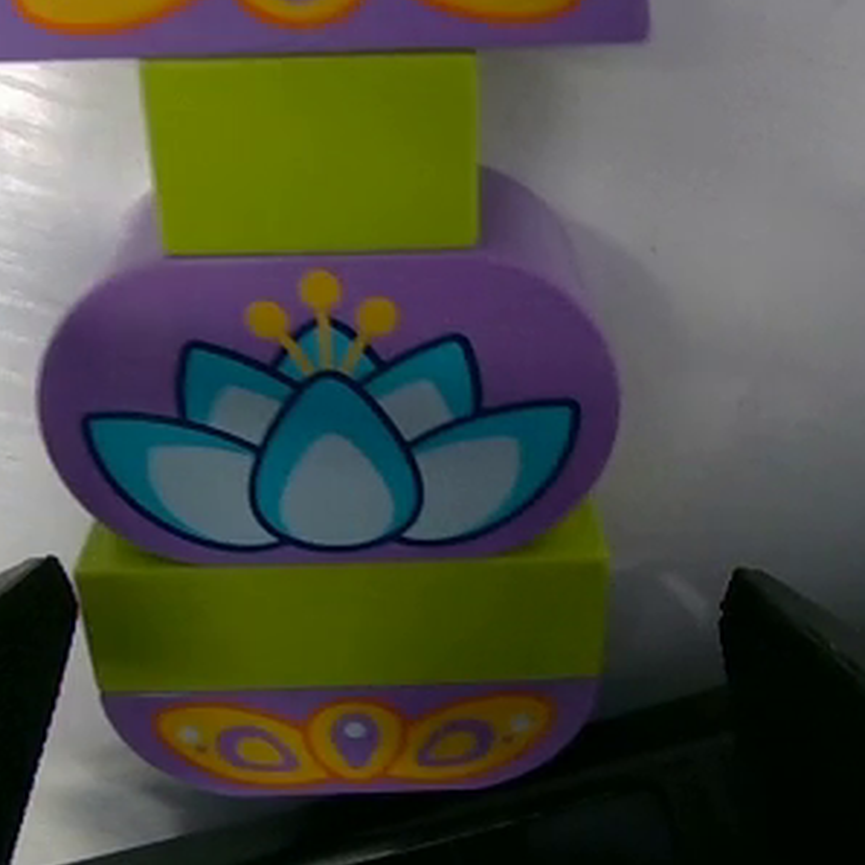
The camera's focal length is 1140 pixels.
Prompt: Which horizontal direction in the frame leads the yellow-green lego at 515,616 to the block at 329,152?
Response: left

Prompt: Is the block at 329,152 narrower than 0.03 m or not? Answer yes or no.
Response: yes

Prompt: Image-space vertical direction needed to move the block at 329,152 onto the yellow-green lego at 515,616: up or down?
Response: down

